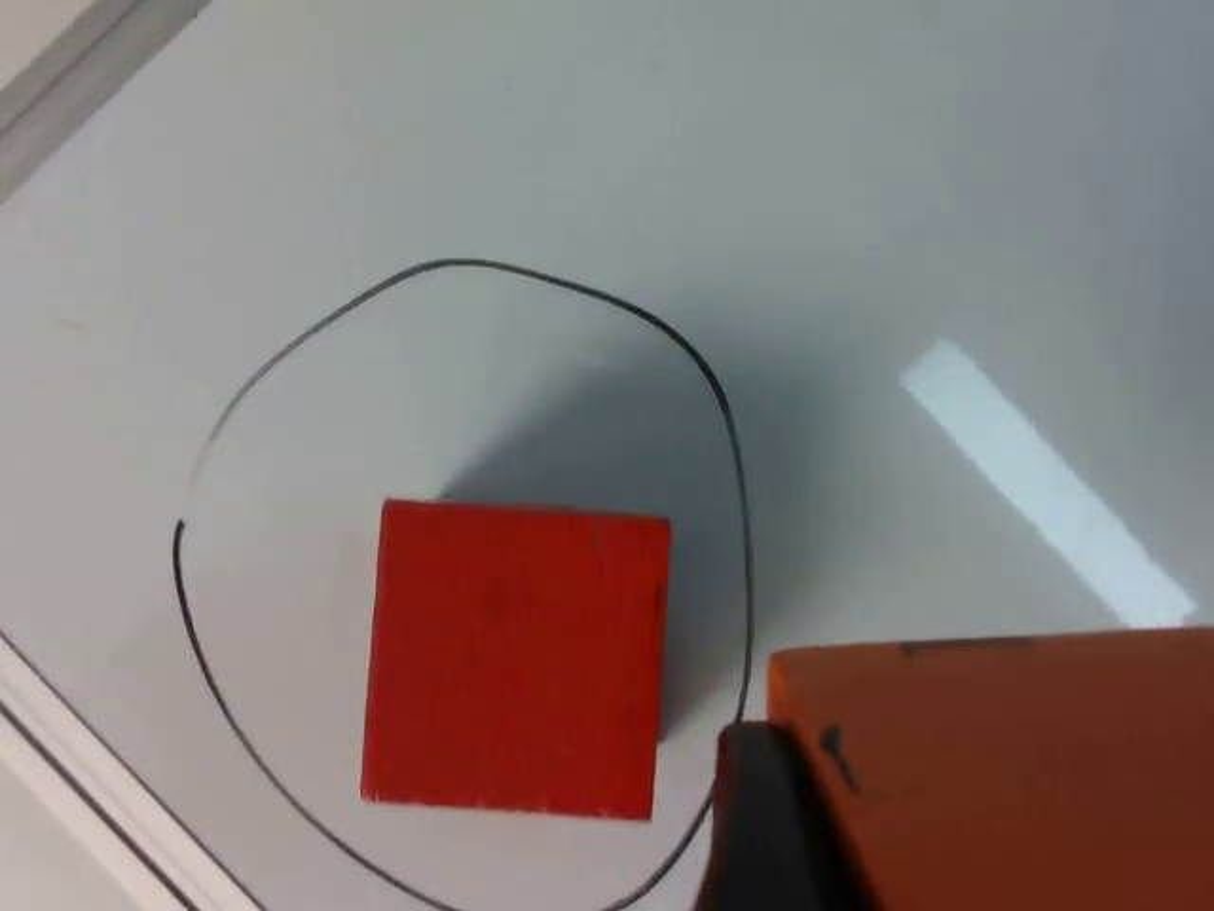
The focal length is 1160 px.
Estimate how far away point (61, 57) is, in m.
0.258
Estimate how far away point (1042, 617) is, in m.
0.252
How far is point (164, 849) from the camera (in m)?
0.250
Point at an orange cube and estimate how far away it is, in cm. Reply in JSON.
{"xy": [1006, 769], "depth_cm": 11.1}
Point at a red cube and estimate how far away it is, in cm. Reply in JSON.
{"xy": [515, 655], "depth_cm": 19.3}
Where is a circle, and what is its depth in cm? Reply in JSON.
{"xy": [731, 456], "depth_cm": 25.3}
